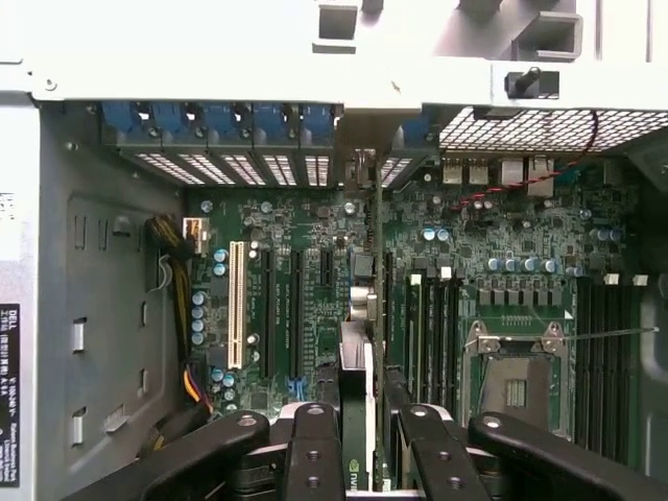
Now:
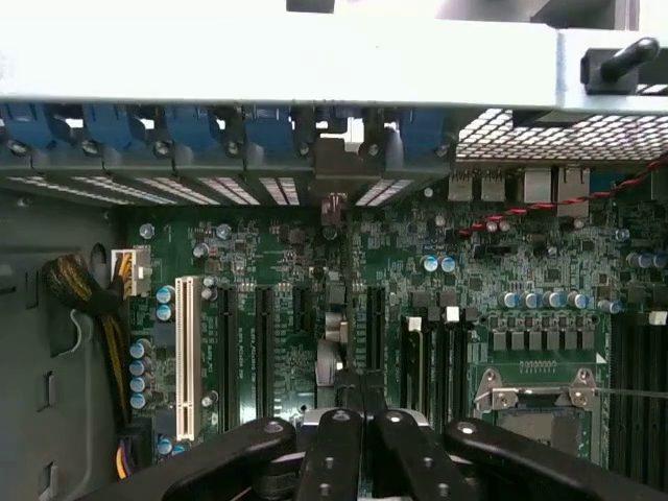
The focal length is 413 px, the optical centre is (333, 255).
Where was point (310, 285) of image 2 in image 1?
[333, 250]
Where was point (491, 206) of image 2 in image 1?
[477, 188]
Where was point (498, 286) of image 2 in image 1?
[484, 254]
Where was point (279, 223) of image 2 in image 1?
[309, 202]
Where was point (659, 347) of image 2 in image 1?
[616, 303]
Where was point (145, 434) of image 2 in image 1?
[202, 365]
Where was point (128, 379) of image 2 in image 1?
[190, 321]
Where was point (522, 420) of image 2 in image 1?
[503, 363]
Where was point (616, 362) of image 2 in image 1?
[580, 317]
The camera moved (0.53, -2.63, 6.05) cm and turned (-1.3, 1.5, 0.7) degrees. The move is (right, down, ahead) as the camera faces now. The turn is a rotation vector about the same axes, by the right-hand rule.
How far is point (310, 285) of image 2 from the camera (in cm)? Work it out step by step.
In image 1: (333, 250)
Lens distortion: small
Without the rotation = (333, 250) rotated by (1.3, -1.5, -0.7) degrees = (322, 241)
Disparity in y = 241 - 285 = -44 px
Pixels from centre = 241 - 255 = -14 px
Depth = (focal length * move down - pixels from centre * move ahead) / disparity = (413 * (-2.63) - (-14) * 6.05) / (-44) = (-1086.19 - (-84.7)) / (-44) = -1001.49 / (-44) = 22.8 cm
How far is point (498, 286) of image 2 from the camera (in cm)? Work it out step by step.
In image 1: (484, 254)
Lens distortion: small
Without the rotation = (484, 254) rotated by (1.3, -1.5, -0.7) degrees = (472, 243)
Disparity in y = 243 - 286 = -43 px
Pixels from centre = 243 - 255 = -12 px
Depth = (focal length * move down - pixels from centre * move ahead) / disparity = (413 * (-2.63) - (-12) * 6.05) / (-43) = (-1086.19 - (-72.6)) / (-43) = -1013.59 / (-43) = 23.6 cm
